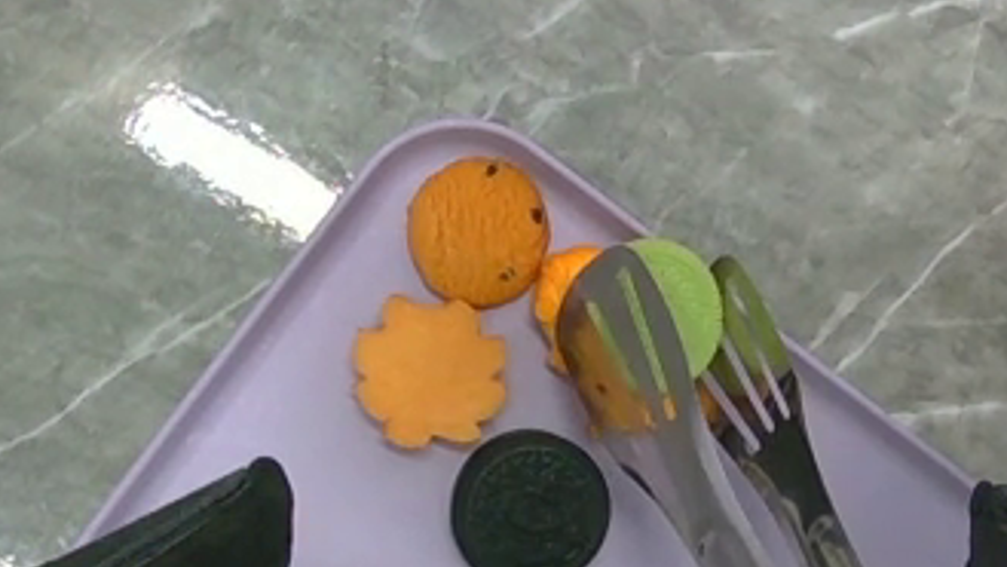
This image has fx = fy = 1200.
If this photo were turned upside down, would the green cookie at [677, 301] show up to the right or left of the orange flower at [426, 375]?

Left

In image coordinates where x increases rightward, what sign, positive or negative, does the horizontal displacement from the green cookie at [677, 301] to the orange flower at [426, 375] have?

Negative

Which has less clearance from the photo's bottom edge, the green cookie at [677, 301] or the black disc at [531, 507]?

The black disc

